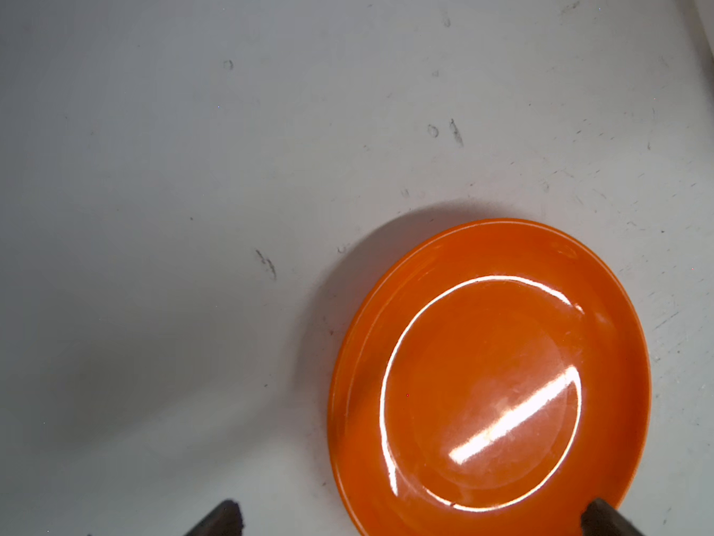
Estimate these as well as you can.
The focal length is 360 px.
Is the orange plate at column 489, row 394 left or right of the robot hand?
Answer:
right
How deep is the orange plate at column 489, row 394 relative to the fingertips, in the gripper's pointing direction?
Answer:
7.1cm
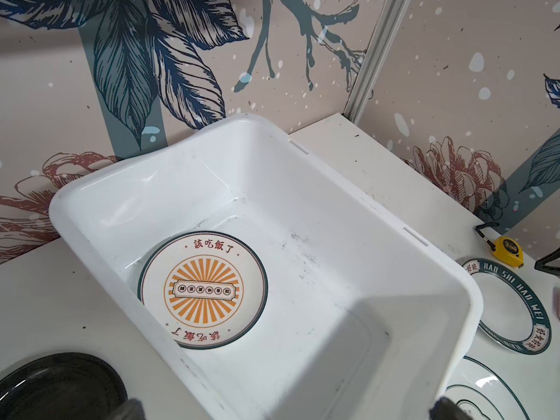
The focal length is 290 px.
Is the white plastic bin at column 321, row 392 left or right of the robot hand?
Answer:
right
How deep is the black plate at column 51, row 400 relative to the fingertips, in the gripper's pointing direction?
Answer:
15.4cm
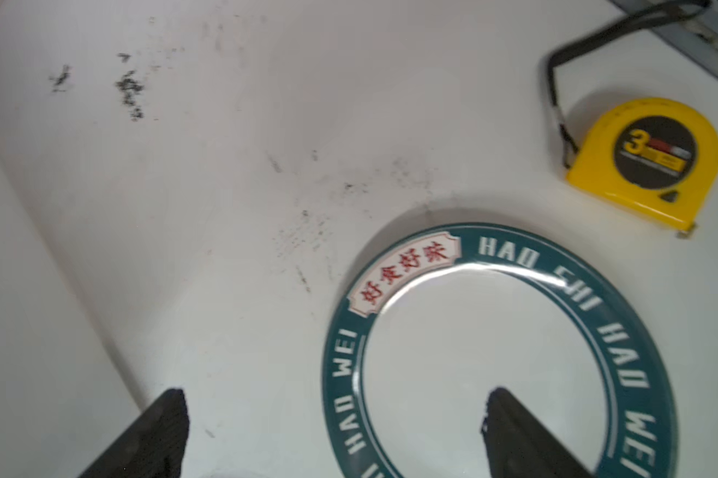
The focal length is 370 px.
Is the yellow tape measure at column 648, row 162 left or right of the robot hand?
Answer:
right
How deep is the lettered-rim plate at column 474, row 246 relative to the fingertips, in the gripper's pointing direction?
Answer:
12.0cm
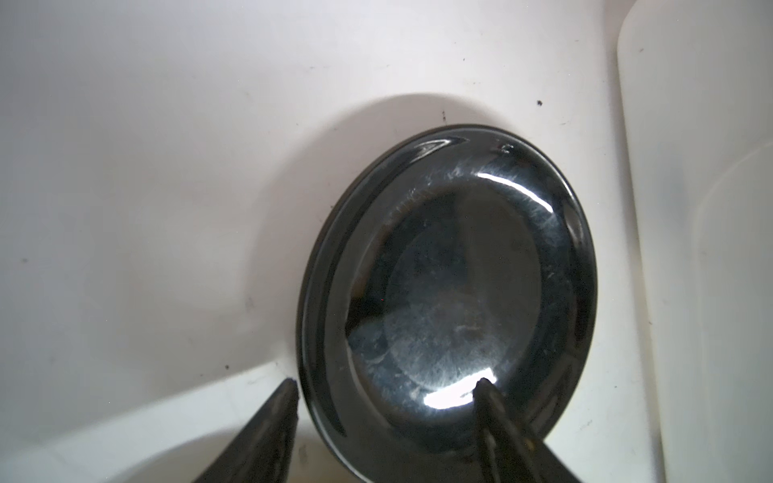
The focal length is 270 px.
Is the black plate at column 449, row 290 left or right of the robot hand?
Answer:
right
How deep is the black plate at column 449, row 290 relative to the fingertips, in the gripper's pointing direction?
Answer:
4.0cm
